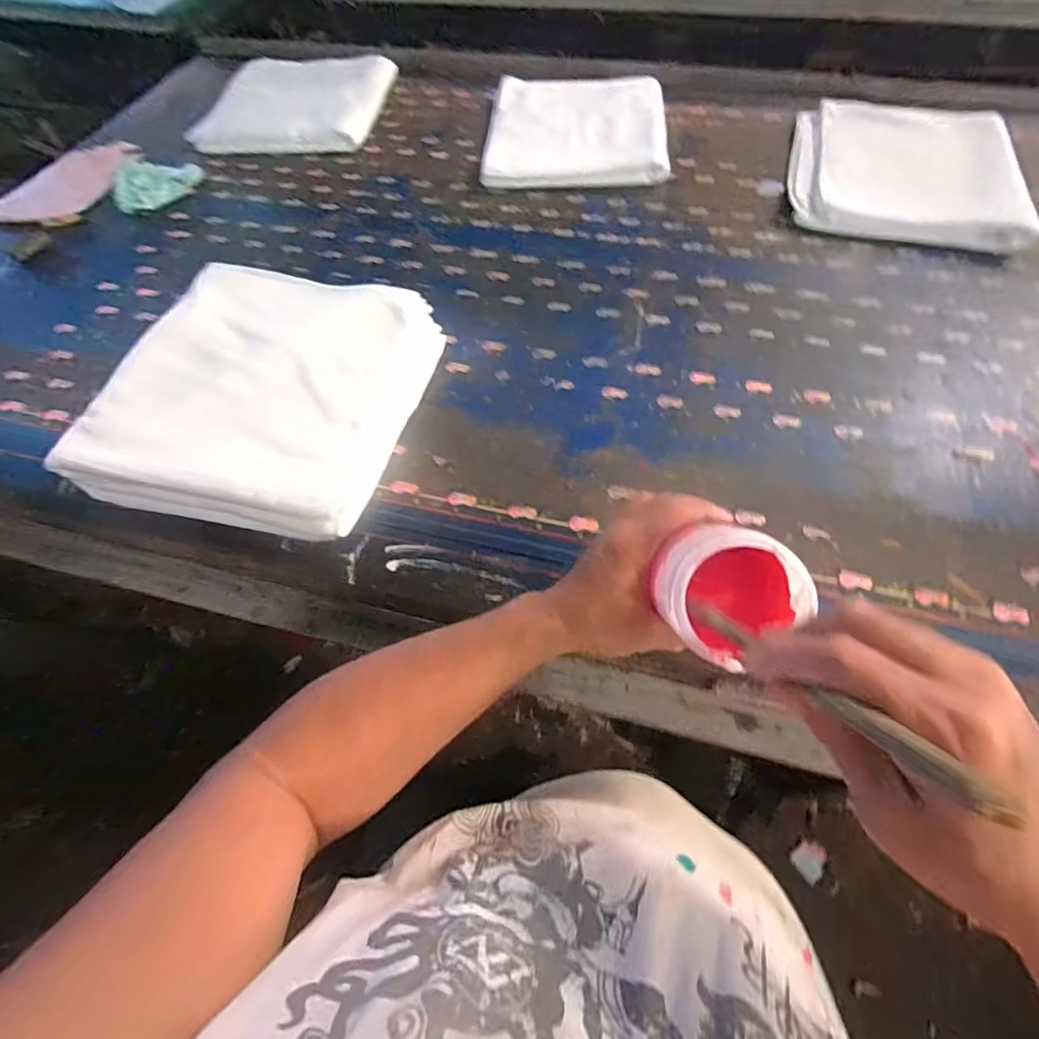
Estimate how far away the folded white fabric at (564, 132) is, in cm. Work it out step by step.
Edges: (486, 135), (667, 134)
Real span ≈ 36.4 cm
Span in the image = √((667 - 486)² + (135 - 134)²) = 181 px
Focal length ≈ 540 px
Depth = focal length · real span / span in the image = 540 · 36.4 / 181 = 108.6 cm
